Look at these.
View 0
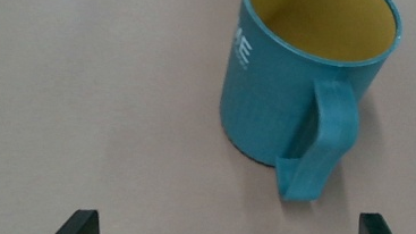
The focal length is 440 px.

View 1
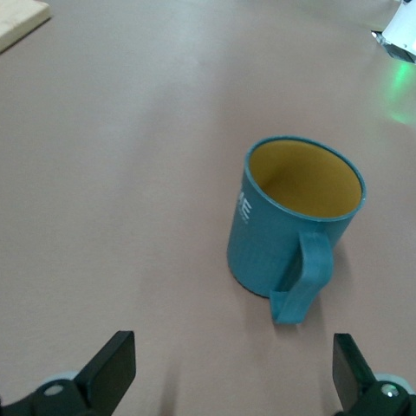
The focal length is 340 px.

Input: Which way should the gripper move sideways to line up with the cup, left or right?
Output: right
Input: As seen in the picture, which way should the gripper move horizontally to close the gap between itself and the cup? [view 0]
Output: right
